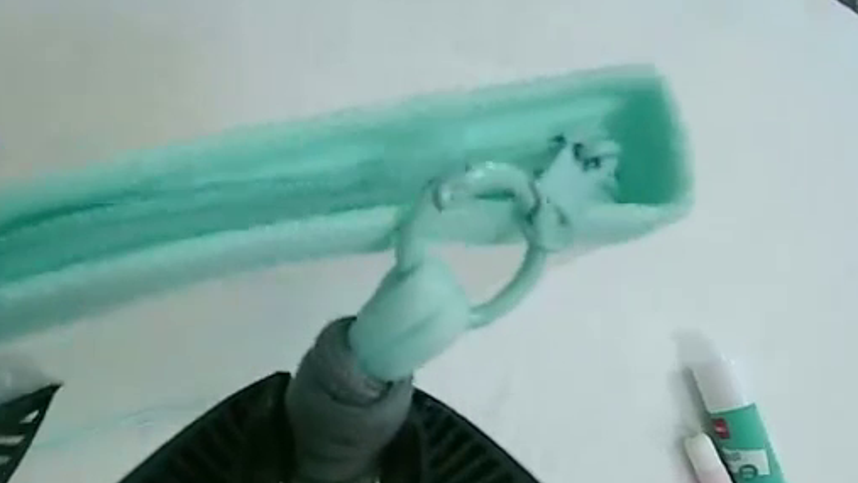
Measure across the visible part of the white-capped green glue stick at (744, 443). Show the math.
True size: about 2.2 cm
Opposite edges: (721, 454), (767, 434)
Size in the image = sqrt((767 - 721)^2 + (454 - 434)^2) = 50 px
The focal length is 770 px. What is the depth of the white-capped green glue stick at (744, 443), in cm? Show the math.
Depth = focal length * true size / size in the image = 770 * 2.2 / 50 = 33.9 cm
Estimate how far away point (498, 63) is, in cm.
35.9
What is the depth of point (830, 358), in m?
0.373
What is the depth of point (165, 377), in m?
0.311
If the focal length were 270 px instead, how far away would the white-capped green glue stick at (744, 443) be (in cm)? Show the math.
Depth = focal length * true size / size in the image = 270 * 2.2 / 50 = 11.9 cm
